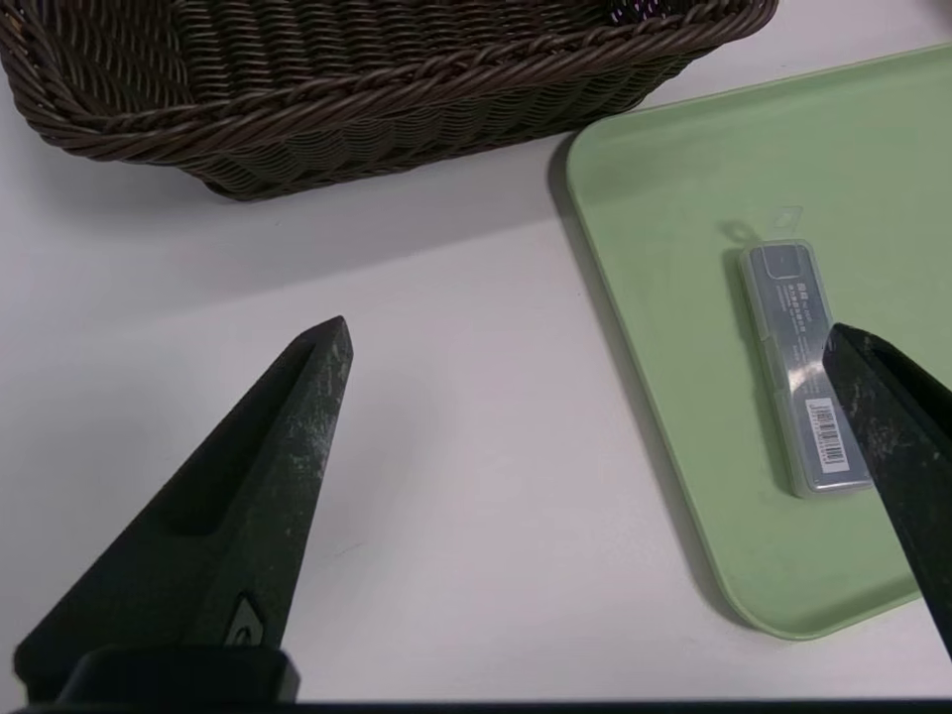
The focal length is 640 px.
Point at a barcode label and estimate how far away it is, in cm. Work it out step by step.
Pixel: (826, 432)
Opposite edges: (817, 399), (837, 472)
Size in pixels = √((837 − 817)² + (472 − 399)²) = 76 px
Real size ≈ 3.4 cm
Distance from the camera = focal length × real size / size in pixels = 640 × 3.4 / 76 = 28.6 cm
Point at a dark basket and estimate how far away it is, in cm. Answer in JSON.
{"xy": [284, 95], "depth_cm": 22.7}
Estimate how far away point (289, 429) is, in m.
0.091
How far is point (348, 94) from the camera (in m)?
0.231
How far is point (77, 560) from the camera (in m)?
0.266
